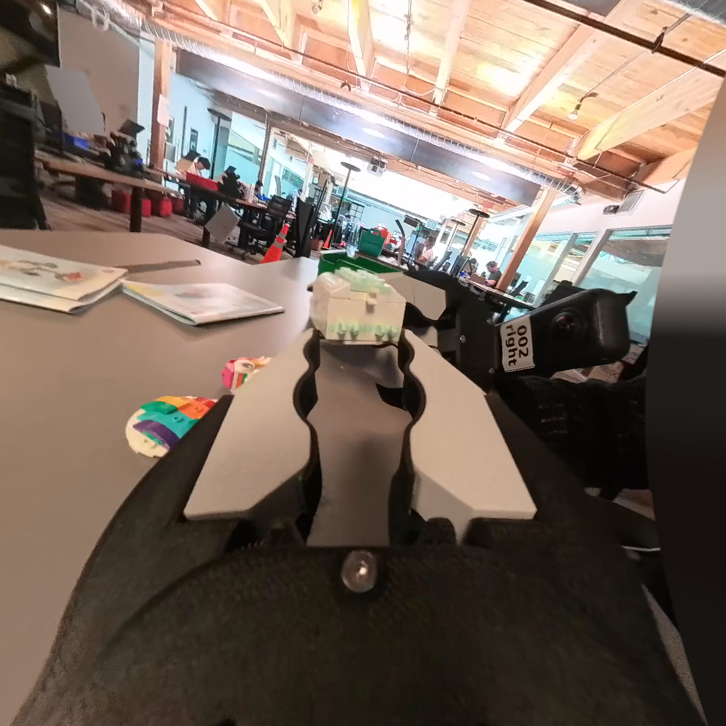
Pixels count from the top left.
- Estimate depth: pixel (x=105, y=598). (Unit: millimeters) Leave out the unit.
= 50
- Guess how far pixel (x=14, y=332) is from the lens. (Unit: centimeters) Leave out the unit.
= 23.6
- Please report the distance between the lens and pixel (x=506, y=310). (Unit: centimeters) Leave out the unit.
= 460.1
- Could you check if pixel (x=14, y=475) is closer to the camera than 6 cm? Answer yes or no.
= No.
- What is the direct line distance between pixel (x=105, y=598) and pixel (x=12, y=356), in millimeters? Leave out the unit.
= 265
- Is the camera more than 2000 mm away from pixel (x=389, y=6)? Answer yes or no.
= Yes.
